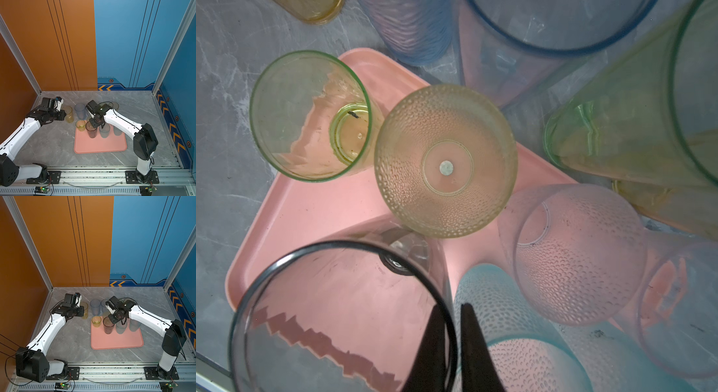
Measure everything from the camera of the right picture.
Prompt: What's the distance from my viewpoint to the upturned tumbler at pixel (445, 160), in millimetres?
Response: 118 millimetres

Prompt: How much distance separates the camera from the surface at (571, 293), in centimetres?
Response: 13 centimetres

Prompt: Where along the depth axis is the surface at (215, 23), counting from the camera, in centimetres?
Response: 20 centimetres

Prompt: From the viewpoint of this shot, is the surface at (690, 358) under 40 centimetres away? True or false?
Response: True

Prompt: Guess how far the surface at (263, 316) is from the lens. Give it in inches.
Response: 3 inches

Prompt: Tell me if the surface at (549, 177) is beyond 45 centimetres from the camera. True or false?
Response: False

